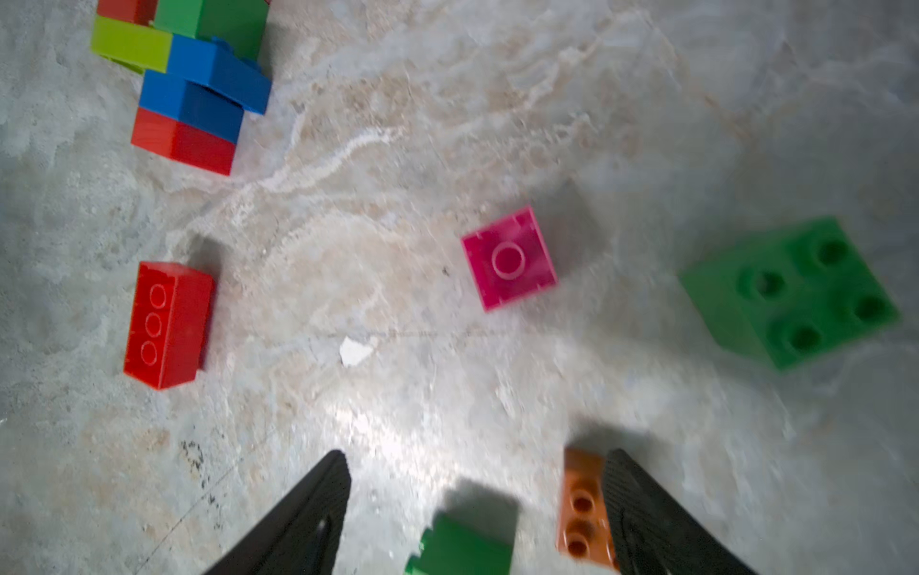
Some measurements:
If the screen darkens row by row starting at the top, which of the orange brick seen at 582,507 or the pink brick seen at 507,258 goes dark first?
the pink brick
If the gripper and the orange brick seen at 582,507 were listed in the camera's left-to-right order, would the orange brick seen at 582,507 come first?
no
